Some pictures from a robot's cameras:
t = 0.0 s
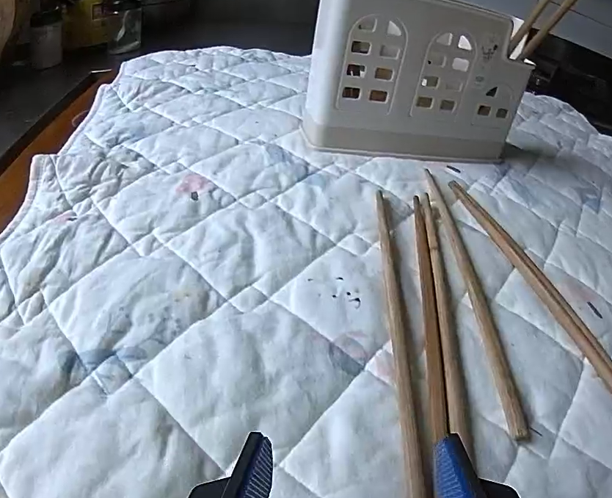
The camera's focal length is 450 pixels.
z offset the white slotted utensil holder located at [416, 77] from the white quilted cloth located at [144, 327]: 13.3 cm
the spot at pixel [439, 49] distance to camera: 32.3 cm
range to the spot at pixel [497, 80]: 35.1 cm
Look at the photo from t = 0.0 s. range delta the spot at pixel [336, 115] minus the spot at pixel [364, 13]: 5.3 cm
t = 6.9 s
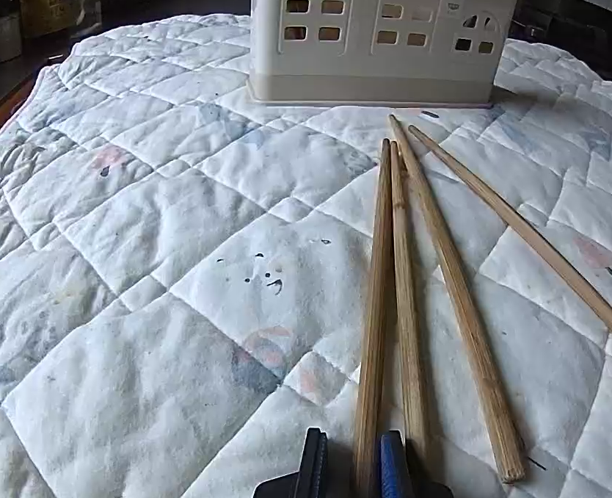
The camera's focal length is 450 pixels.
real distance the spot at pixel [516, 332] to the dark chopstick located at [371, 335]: 5.7 cm
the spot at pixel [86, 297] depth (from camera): 16.3 cm
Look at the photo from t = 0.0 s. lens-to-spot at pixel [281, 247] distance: 26.0 cm
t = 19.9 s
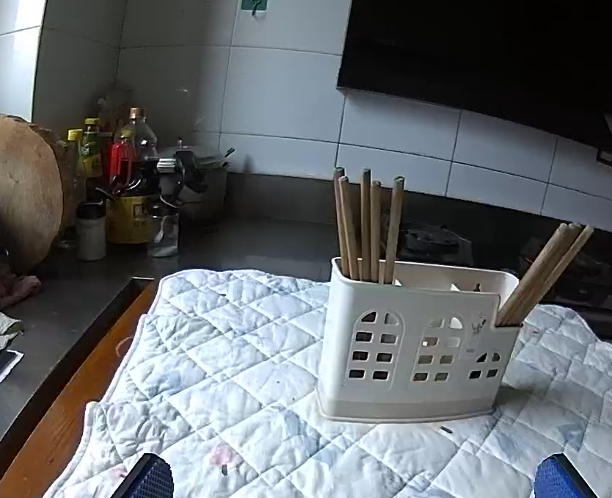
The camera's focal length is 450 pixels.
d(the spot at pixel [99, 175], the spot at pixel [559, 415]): 93.3 cm
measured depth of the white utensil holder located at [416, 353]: 39.0 cm
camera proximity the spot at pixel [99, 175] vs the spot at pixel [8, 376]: The spot at pixel [8, 376]
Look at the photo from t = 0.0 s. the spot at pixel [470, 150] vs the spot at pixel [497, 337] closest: The spot at pixel [497, 337]
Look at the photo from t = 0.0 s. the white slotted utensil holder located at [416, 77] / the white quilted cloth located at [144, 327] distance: 27.2 cm
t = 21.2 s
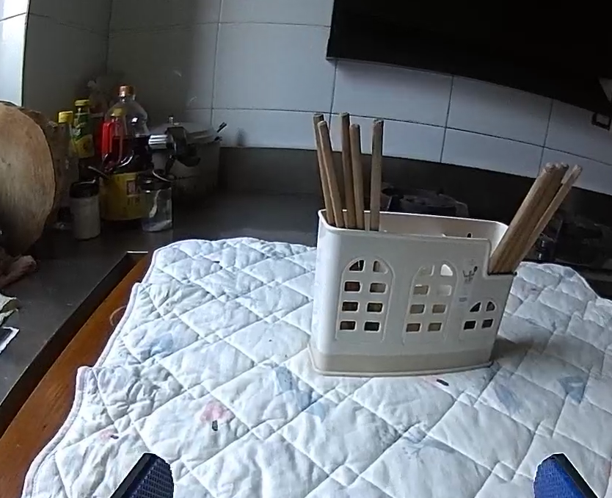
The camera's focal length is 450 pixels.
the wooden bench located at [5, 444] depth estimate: 30.1 cm
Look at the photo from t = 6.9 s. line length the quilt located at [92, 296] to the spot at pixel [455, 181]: 18.5 cm
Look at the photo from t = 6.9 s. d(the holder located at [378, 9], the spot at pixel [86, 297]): 24.3 cm
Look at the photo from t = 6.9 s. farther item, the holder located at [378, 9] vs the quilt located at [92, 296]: The holder
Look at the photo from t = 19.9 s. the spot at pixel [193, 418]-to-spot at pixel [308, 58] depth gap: 77.7 cm
